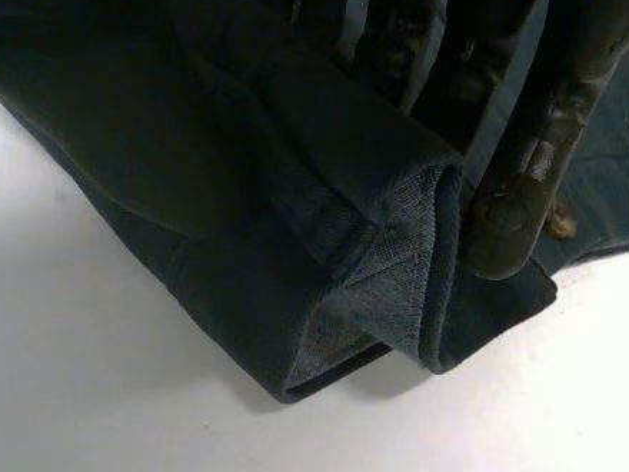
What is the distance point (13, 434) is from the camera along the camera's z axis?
0.109m

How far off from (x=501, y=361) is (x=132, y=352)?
0.115 metres

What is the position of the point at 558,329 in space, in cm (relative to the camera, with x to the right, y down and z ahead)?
(8.6, 3.3, 19.7)

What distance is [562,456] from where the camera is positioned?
0.566 ft

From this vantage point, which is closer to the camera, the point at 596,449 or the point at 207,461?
the point at 207,461

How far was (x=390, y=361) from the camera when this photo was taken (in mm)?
158

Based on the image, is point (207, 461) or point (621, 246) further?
point (621, 246)

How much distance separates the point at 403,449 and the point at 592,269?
124 mm

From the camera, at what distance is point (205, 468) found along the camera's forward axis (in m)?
0.122

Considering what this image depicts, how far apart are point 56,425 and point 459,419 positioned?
10.7 cm

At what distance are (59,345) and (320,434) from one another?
64mm

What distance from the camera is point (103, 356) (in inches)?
4.81

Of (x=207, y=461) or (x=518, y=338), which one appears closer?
(x=207, y=461)

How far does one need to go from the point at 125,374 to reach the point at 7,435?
0.082 ft

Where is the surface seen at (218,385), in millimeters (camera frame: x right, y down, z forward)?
(-22, 35, 131)

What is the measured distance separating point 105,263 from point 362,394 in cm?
7.3

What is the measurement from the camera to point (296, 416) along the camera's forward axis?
0.448 feet

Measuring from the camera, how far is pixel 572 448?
0.578ft

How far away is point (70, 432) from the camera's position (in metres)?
0.114

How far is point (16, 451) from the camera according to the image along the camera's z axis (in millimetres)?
108

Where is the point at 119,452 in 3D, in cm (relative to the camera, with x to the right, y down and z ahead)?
(-4.1, 4.5, 11.6)
